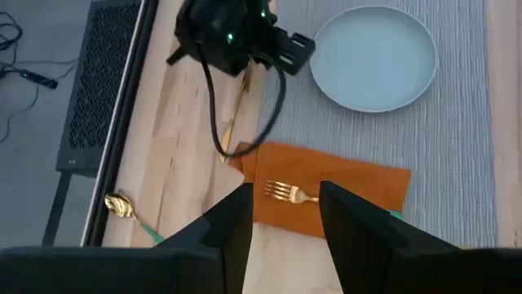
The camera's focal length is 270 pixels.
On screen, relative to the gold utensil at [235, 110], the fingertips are lower.
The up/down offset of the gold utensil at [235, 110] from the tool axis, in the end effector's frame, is 41 mm down.
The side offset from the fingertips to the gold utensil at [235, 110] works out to 61 mm to the left.
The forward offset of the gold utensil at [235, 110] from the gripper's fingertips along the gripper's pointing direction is 371 mm.
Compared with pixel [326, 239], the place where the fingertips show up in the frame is higher.
